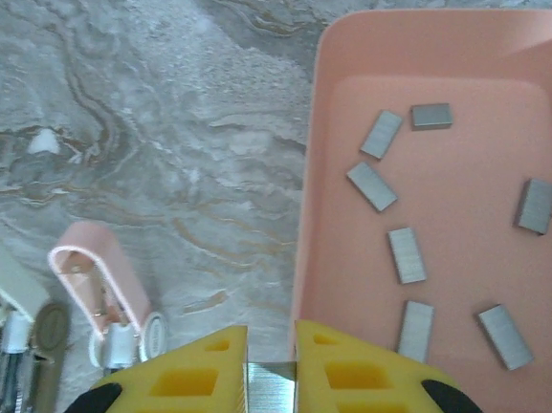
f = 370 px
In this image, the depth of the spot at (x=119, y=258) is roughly 6.1 inches.
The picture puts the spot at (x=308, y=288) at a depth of 7.2 inches.
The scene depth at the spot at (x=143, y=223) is 8.3 inches.
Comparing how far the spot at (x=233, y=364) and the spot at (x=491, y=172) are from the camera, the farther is the spot at (x=491, y=172).
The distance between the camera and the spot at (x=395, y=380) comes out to 2.6 inches.
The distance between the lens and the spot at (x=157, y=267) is 8.0 inches.
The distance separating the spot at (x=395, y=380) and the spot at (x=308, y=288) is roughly 4.7 inches.
